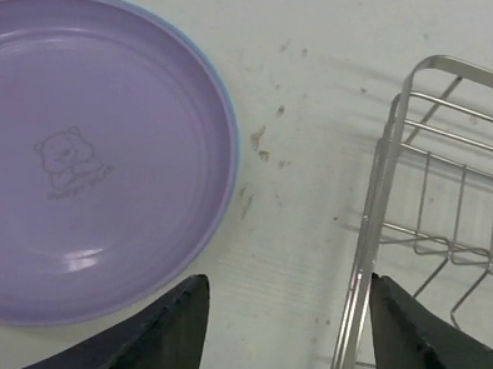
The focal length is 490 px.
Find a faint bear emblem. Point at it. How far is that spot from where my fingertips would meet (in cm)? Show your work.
Where the fingertips would meet: at (285, 308), depth ≈ 14.8 cm
Faint bear emblem: at (69, 155), depth ≈ 29.3 cm
Forward = object depth - fingertip depth = 29.3 - 14.8 = 14.5 cm
Right of the fingertips ≈ -13.9 cm
Down from the fingertips ≈ -6.8 cm
Straight-line distance = √(forward² + right² + down²) = √(14.5² + (-13.9)² + (-6.8)²) = 21.2 cm
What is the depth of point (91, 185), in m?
0.29
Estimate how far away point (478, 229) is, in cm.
38.4
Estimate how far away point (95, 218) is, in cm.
28.9
